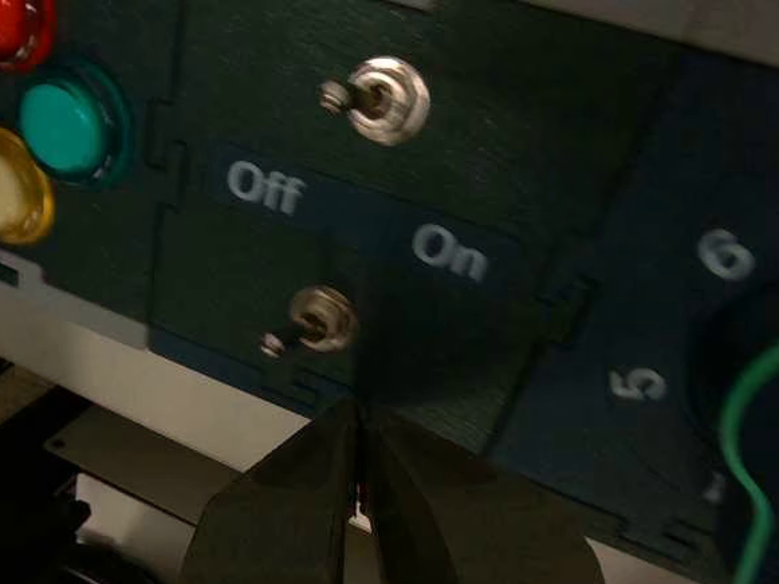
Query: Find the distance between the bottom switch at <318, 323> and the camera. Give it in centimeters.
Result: The camera is 14.5 cm from the bottom switch at <318, 323>.
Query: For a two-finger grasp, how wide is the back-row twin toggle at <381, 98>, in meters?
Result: My estimate is 0.019 m.
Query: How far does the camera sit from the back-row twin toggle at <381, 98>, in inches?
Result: Close to 4.7 in.
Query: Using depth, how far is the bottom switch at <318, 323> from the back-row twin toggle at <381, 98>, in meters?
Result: I get 0.056 m.
